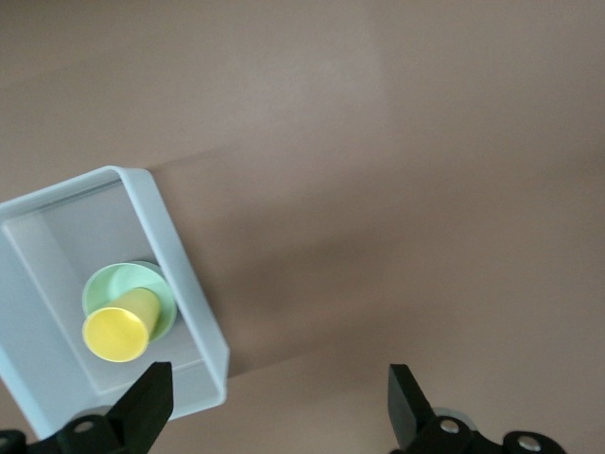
Operator: Camera-to-surface at x=378, y=78 range in centimeters?
Robot: 48.2 cm
Operator: Give me the range from the camera to the surface at x=259, y=314. In centimeters, please.
Robot: 55.3 cm
Operator: Can you tell how far the surface at x=405, y=218 is from the camera in centimeters?
Robot: 52.9 cm
Operator: Estimate depth: the surface at x=304, y=62. In centimeters, please.
Robot: 47.3 cm
Operator: is the camera less than 120 cm away from the surface at x=475, y=239
Robot: yes
Operator: how far away is the surface at x=50, y=104 from the camera in this shot
In centimeters, please.
Robot: 46.9 cm
Operator: Would you say the surface at x=64, y=228 lies more than 100 cm from where the camera is?
Robot: no
